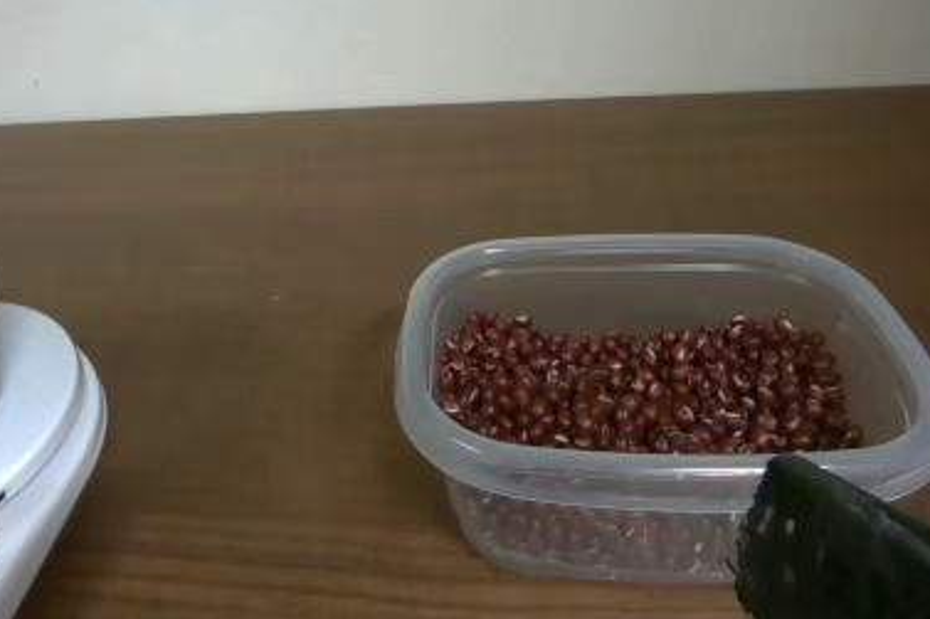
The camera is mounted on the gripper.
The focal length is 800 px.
Relative to my fingers, the scale at (35,445) is on my left.
From the viewpoint of this photo, the scale at (35,445) is 0.29 m away.
